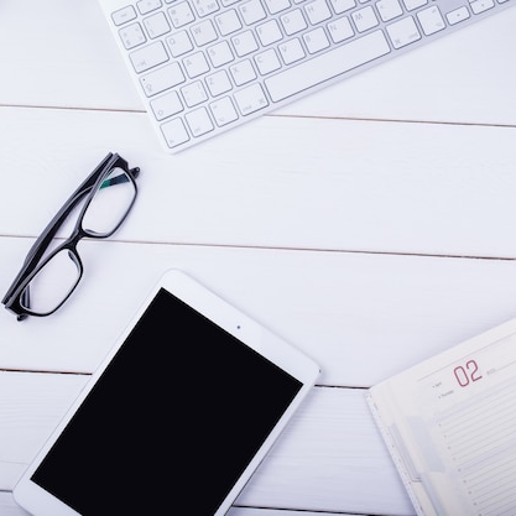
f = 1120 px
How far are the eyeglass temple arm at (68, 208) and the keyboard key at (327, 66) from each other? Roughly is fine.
roughly 21 cm

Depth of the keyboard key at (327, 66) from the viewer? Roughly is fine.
roughly 81 cm

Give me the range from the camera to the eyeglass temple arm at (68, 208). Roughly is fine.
roughly 81 cm

